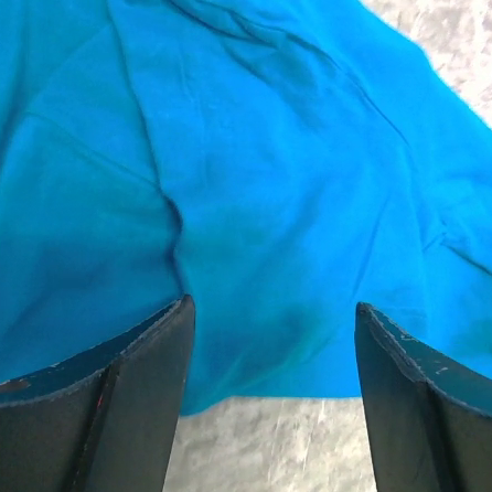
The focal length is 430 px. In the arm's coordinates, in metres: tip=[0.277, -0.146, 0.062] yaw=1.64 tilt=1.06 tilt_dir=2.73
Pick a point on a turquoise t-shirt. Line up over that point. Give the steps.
Turquoise t-shirt: pixel (259, 153)
Where the gripper would land: (223, 302)
Error right in the picture: about 0.013 m
Error up in the picture: about 0.061 m
Picture right, in the arm's axes = (cos(yaw), sin(yaw)) = (cos(1.64), sin(1.64)) = (-0.069, 0.998)
Picture up, in the arm's axes = (-sin(yaw), cos(yaw)) = (-0.998, -0.069)
Move = error right * picture right + error up * picture up = 0.013 * (-0.069, 0.998) + 0.061 * (-0.998, -0.069) = (-0.062, 0.009) m
Goal = tip + move = (0.277, -0.146) + (-0.062, 0.009) = (0.215, -0.137) m
Length of the move = sqrt((-0.062)^2 + 0.009^2) = 0.063 m
Lined up before moving (within 0.02 m)? 0.063 >= 0.02, so no
